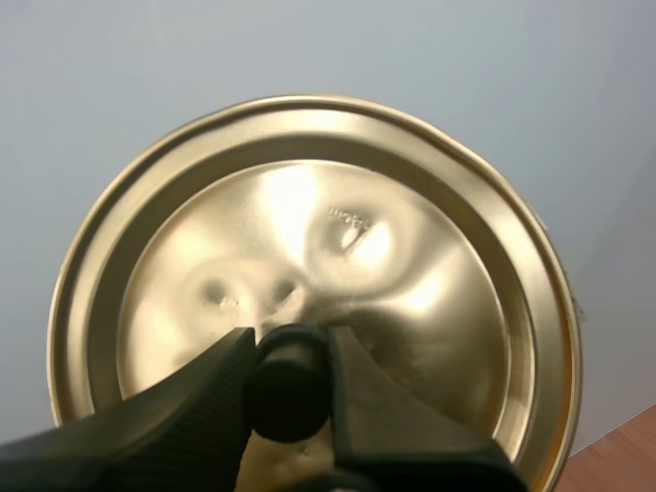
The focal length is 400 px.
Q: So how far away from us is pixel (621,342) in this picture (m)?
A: About 0.509 m
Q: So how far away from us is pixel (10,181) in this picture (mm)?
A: About 290 mm
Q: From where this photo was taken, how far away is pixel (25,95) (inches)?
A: About 10.7 in
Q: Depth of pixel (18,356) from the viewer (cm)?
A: About 34.0 cm
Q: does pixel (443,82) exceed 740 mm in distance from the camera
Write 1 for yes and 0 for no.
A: 0
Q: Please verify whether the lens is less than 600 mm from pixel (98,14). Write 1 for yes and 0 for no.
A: 1
